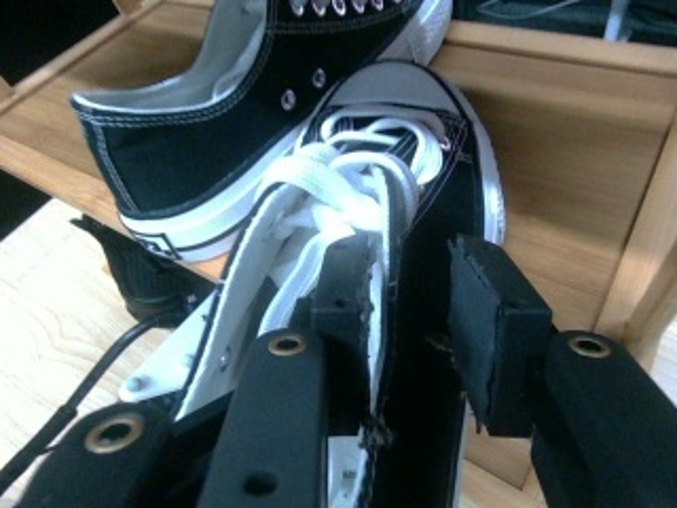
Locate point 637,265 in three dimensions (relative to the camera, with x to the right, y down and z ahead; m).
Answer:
(0.114, 0.004, 0.167)

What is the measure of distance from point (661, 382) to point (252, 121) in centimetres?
32.4

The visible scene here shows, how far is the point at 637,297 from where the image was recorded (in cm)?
15.9

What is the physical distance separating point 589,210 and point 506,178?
40mm

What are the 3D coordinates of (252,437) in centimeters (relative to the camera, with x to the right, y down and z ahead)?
(-1.0, 2.2, 5.7)

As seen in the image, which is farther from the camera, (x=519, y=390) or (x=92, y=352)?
(x=92, y=352)

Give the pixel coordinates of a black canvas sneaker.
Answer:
(415, 159)

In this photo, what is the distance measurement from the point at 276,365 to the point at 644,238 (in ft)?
0.551

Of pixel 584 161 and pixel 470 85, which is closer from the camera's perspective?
pixel 584 161

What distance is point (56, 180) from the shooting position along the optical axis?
289 mm

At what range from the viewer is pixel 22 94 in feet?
1.214

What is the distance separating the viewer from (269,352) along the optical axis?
0.239ft

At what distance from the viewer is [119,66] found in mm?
372

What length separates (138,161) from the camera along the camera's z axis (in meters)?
0.181

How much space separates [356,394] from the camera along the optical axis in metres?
0.079

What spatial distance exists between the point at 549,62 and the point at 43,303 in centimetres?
52.0

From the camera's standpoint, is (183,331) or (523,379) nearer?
(523,379)

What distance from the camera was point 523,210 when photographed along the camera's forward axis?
200 millimetres
